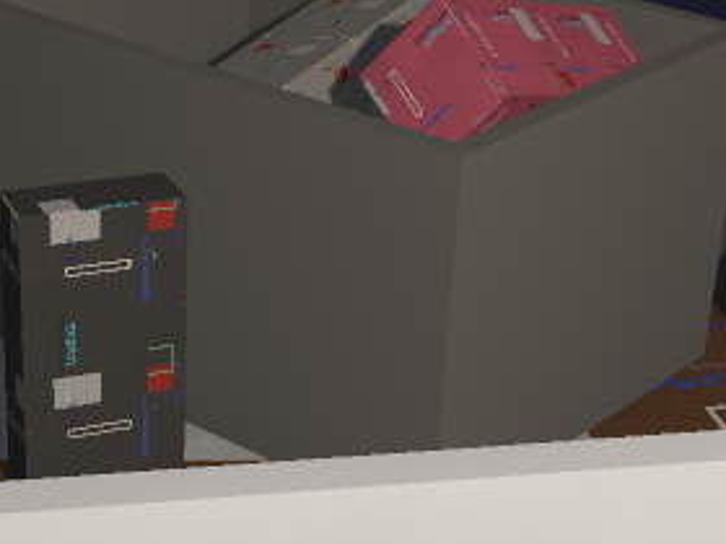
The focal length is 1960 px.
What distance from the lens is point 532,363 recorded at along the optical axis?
3.632 ft

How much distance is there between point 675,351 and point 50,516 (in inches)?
27.78

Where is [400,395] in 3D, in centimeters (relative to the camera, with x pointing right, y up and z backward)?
(2.0, -6.6, -105.6)

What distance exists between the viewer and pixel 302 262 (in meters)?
1.07

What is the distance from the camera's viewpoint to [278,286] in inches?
42.86

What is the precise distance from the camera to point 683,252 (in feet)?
4.00

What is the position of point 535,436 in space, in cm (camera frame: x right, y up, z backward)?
(10.0, -9.5, -113.6)

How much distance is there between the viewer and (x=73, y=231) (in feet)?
3.30

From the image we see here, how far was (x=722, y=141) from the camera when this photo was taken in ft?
3.98

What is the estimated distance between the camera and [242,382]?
1.13 metres

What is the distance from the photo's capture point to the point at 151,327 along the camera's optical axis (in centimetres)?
104.9

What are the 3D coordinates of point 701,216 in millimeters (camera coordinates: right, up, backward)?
(208, 34, -1224)

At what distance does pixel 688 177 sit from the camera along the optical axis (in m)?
1.19
